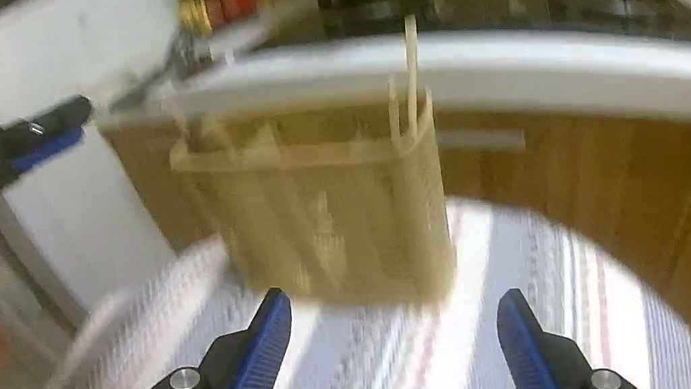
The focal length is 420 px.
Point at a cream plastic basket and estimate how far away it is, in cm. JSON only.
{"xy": [325, 202], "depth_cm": 25.3}
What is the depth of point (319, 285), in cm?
31.6
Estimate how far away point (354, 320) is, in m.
0.313
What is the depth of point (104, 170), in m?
0.689
